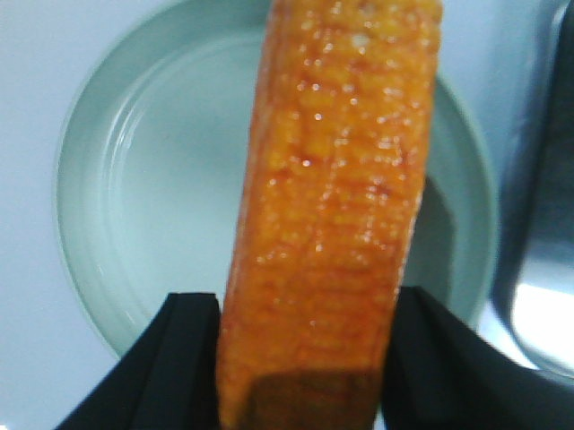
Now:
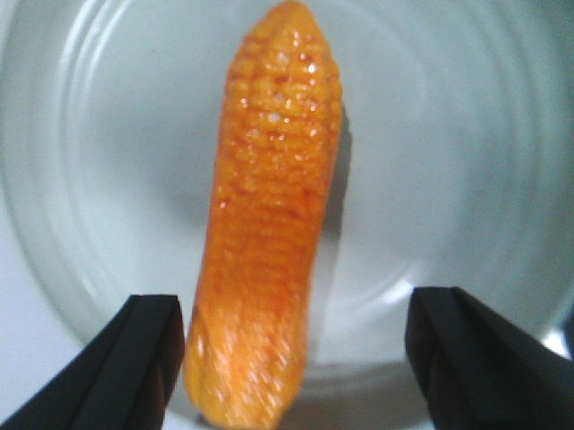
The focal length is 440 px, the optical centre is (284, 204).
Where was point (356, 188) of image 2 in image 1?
hidden
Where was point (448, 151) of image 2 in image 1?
hidden
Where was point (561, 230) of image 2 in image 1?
[470, 232]
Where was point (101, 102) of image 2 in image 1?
[122, 182]
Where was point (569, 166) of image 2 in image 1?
[467, 184]
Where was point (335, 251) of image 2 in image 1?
hidden
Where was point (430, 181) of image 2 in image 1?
hidden
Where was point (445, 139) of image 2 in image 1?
hidden
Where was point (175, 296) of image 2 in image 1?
on the gripper
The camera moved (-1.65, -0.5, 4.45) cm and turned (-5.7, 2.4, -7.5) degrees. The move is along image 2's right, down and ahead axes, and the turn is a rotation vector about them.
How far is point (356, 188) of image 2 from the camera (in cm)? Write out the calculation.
In image 1: hidden, so can't triangulate
Depth ≈ 15.6 cm
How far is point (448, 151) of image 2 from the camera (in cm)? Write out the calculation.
In image 1: hidden, so can't triangulate
Depth ≈ 14.7 cm
